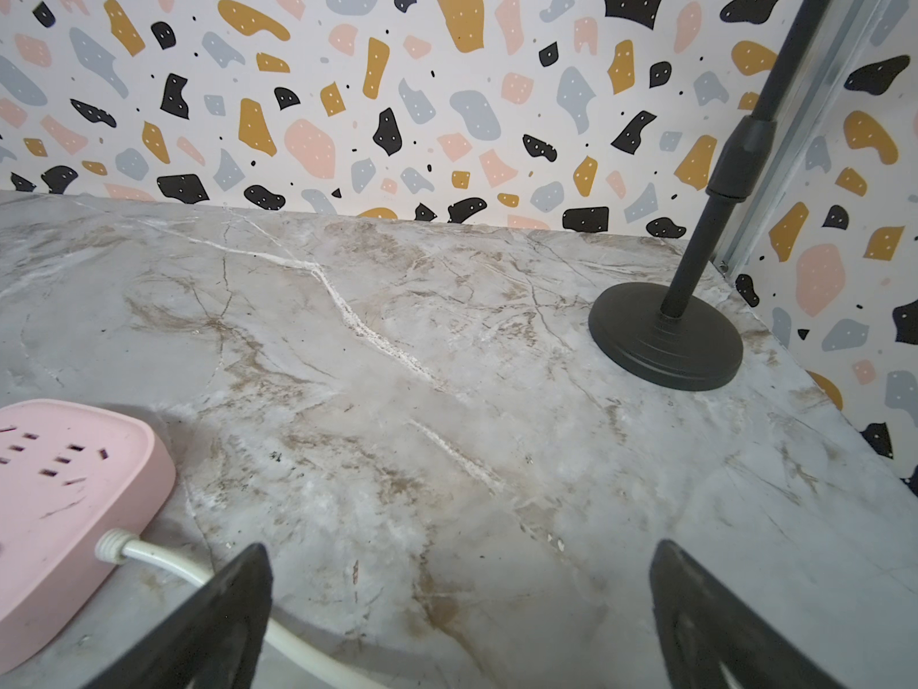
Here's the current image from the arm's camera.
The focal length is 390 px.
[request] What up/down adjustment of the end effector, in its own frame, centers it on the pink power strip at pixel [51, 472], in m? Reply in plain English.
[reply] The TCP, moving up or down in the gripper frame to center on the pink power strip at pixel [51, 472], needs to go 0.036 meters down.
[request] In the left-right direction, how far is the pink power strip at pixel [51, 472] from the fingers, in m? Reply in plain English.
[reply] The side offset from the fingertips to the pink power strip at pixel [51, 472] works out to 0.183 meters left.
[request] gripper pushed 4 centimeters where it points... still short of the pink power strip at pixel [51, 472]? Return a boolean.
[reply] true
